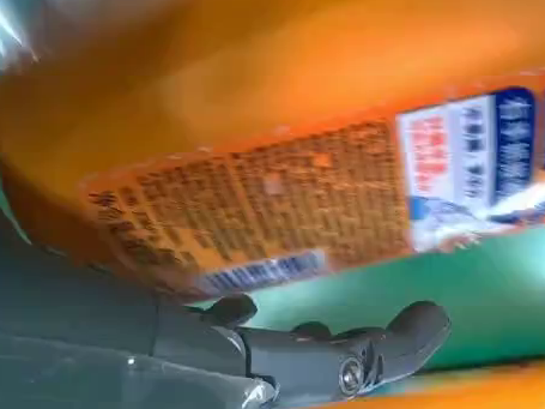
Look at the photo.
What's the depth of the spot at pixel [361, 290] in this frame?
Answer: 29.2 cm
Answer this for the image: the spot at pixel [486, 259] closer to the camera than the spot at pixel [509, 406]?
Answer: yes
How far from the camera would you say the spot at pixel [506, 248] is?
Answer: 25.5 cm
